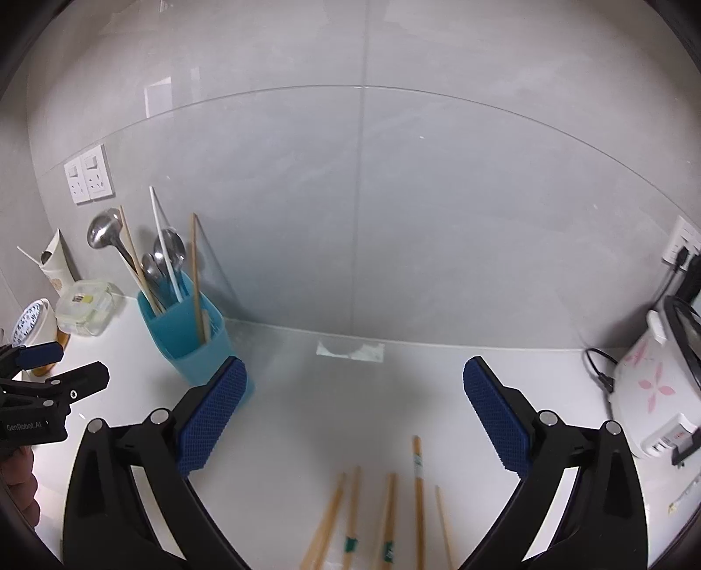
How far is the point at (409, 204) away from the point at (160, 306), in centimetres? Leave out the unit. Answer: 33.7
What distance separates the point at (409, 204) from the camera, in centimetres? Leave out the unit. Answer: 26.2
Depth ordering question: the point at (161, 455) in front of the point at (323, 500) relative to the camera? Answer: Yes
